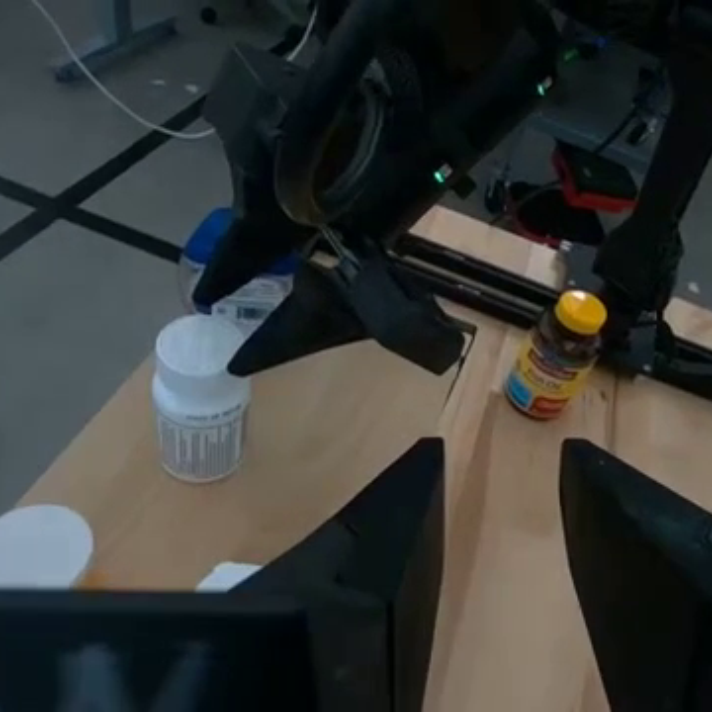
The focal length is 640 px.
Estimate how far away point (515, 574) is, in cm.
55.2
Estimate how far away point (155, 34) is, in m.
2.697
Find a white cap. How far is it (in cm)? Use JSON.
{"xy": [28, 552], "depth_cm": 25.8}
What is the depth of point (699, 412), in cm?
76.6
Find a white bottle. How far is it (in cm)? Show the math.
Position in the image: (200, 396)
Edge pixels: (153, 398), (248, 398)
Size in pixels = 248 - 153 = 95 px
True size ≈ 4.7 cm
Distance = focal length × true size / size in pixels = 640 × 4.7 / 95 = 31.7 cm
